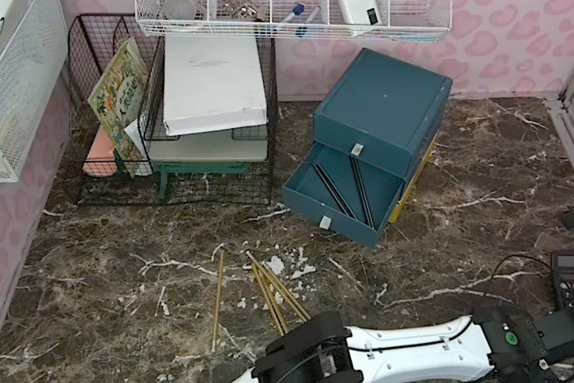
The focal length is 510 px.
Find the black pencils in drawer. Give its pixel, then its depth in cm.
(338, 200), 95.1 cm
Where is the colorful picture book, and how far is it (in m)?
(116, 100), 1.000 m
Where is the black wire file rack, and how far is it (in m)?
(154, 118), 0.949 m
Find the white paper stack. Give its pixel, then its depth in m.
(213, 86), 0.907 m
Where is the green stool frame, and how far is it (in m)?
(163, 169), 0.977 m
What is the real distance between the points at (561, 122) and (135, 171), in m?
0.977
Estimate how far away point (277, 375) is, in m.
0.585
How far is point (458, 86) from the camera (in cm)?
124.3
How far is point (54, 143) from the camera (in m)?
1.180
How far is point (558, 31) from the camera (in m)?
1.133
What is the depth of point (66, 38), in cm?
100.7
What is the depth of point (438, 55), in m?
1.188
